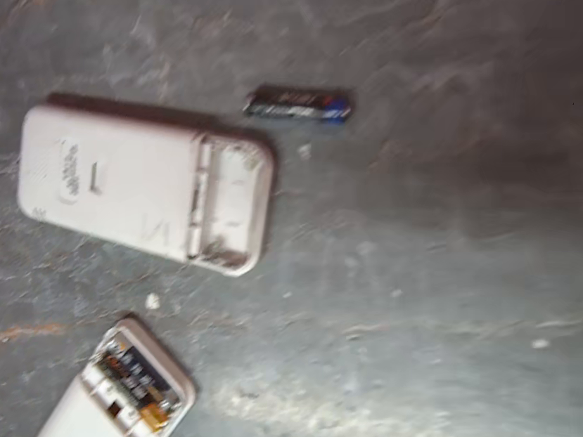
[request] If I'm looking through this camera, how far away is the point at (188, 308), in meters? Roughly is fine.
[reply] ~0.22m
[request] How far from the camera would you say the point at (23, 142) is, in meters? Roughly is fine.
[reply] ~0.23m
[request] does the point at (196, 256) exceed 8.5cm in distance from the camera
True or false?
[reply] true
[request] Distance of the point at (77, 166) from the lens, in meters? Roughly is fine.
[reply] ~0.22m
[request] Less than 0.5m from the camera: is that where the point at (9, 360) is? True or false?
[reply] true
